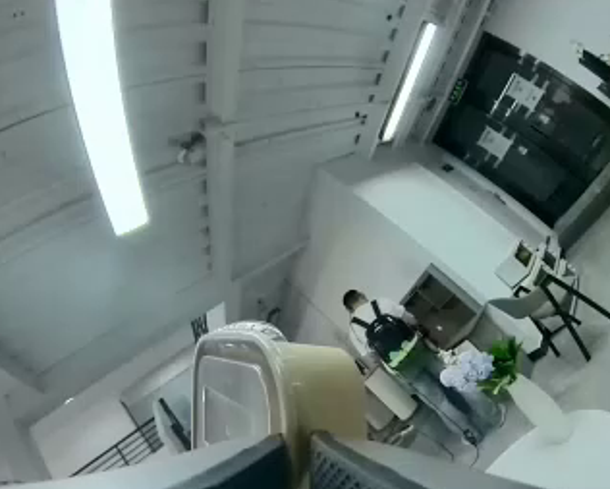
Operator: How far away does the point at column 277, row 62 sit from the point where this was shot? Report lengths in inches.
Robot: 92.0 in.
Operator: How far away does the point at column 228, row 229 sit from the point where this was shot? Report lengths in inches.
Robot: 112.6 in.
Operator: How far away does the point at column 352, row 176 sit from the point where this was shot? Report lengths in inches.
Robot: 144.2 in.
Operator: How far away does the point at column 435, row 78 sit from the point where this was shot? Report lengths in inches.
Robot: 168.5 in.
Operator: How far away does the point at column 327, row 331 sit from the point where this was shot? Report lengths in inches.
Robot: 192.2 in.
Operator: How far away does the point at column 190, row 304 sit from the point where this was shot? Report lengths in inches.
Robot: 123.2 in.
